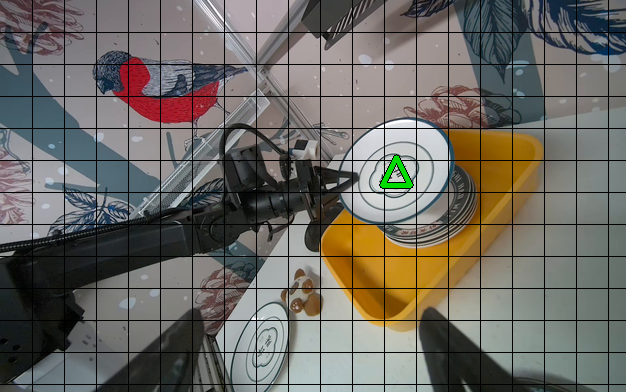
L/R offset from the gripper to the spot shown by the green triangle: right 0.144 m
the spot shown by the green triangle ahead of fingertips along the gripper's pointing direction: 0.277 m
